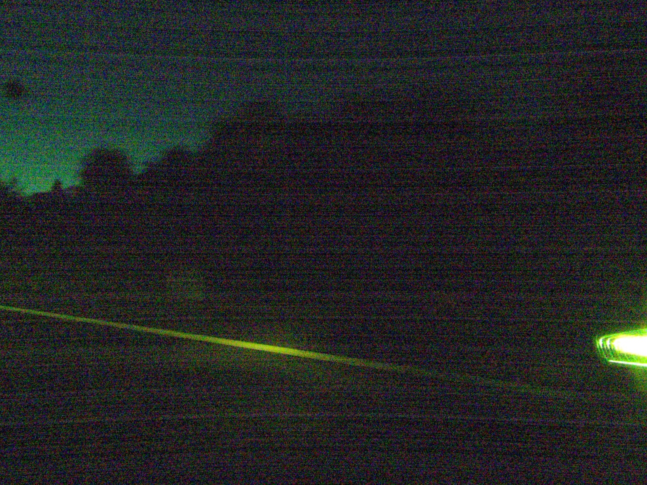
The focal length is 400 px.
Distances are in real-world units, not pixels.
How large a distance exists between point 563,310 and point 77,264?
23.2 metres

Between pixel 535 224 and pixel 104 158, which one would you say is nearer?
pixel 535 224

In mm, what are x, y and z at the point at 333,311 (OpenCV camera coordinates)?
(271, 1874, 11194)

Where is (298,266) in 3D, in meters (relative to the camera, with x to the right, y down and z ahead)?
(-1.01, 0.96, 15.95)

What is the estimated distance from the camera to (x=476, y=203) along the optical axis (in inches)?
708

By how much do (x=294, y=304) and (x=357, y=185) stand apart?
8631mm

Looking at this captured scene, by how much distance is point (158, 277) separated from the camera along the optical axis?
1781 cm

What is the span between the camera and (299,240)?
18.5m

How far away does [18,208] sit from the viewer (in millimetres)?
40287

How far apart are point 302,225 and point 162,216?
1367 cm

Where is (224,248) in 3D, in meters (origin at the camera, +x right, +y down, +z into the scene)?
(-4.93, 0.30, 19.56)

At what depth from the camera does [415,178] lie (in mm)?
17833

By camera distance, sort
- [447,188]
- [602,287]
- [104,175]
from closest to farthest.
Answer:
[602,287]
[447,188]
[104,175]

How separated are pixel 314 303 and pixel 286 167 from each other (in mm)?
9159

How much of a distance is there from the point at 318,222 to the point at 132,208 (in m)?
20.8

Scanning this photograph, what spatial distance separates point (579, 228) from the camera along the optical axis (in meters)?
13.3

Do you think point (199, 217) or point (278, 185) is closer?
point (278, 185)

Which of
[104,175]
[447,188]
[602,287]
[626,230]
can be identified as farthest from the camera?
[104,175]

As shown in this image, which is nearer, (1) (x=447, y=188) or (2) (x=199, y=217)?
(1) (x=447, y=188)

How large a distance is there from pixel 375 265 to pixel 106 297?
30.7 ft

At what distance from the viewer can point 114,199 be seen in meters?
30.4

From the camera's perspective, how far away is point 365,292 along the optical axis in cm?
1246

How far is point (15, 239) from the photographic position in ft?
104
